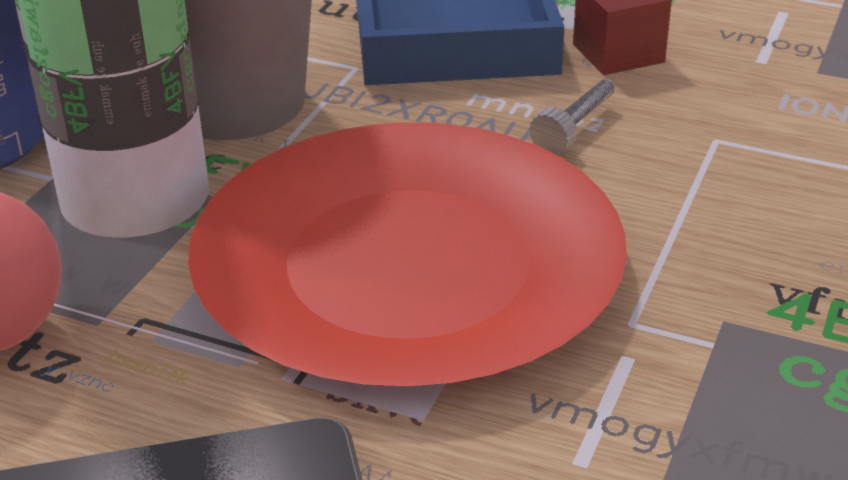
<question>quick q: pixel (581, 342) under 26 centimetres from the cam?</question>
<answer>no</answer>
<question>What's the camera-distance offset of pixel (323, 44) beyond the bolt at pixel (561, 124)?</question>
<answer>9.2 centimetres</answer>
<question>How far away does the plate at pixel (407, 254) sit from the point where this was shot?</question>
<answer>50.1 centimetres</answer>
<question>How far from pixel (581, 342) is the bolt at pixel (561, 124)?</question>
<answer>11.8 centimetres</answer>
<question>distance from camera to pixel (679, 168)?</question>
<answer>55.2 centimetres</answer>
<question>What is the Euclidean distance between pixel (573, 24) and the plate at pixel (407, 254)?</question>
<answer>20.6 centimetres</answer>
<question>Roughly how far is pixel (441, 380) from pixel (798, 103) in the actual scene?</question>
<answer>25.2 centimetres</answer>
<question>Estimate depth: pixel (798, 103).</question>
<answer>59.2 centimetres</answer>
